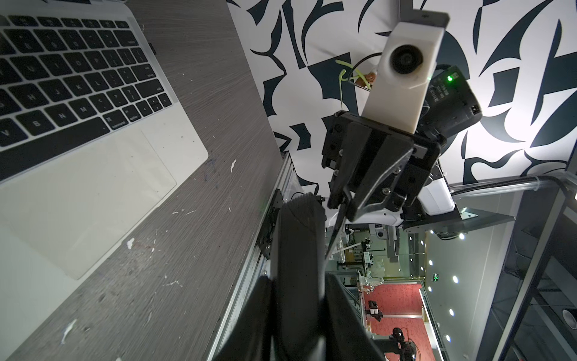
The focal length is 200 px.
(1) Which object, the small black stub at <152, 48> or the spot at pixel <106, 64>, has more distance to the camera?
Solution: The more distant is the small black stub at <152, 48>.
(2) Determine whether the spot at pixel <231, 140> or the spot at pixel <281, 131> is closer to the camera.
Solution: The spot at pixel <231, 140> is the nearer one.
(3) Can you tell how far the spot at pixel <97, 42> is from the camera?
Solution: Around 222 mm.
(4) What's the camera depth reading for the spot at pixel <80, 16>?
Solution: I'd estimate 211 mm.
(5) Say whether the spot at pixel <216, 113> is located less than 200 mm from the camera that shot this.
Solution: No
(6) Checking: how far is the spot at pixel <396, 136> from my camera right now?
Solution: Roughly 160 mm.
